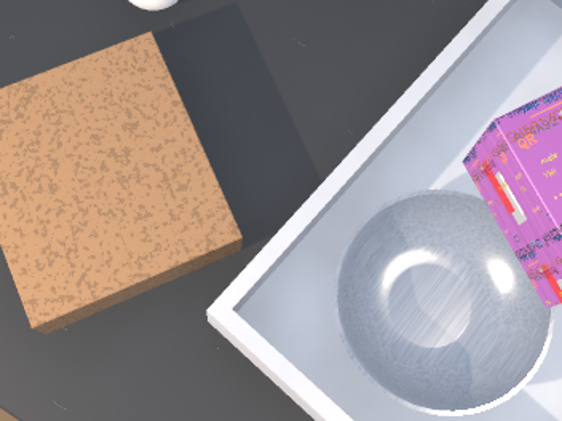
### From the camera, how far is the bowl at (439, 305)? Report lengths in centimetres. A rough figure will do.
62

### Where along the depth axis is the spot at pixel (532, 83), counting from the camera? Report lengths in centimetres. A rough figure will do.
67

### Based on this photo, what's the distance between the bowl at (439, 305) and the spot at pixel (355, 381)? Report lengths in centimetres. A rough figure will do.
8

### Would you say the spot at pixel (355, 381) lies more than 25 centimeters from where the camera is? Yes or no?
Yes

